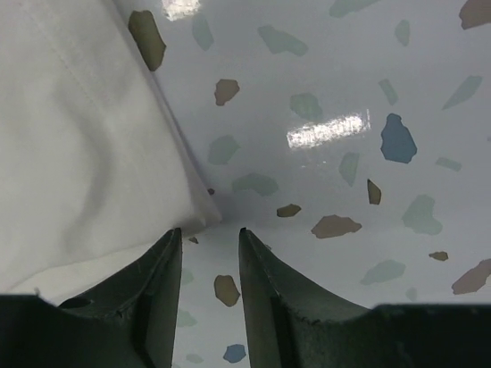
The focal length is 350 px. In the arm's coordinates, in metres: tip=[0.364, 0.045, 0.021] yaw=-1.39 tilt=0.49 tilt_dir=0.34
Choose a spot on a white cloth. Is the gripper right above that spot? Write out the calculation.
White cloth: at (55, 164)
Where the gripper would land: (211, 226)
Error right in the picture ≈ -0.066 m
Error up in the picture ≈ 0.030 m
Picture right, in the arm's axes = (cos(yaw), sin(yaw)) = (cos(-1.39), sin(-1.39)) = (0.180, -0.984)
Picture up, in the arm's axes = (-sin(yaw), cos(yaw)) = (0.984, 0.180)
Move = error right × picture right + error up × picture up = -0.066 × (0.180, -0.984) + 0.030 × (0.984, 0.180) = (0.018, 0.070) m
Target = tip + move = (0.364, 0.045) + (0.018, 0.070) = (0.382, 0.115) m
Length of the move = √(0.018² + 0.070²) = 0.072 m
Lined up (within 0.02 m)? 0.072 ≥ 0.02, so no
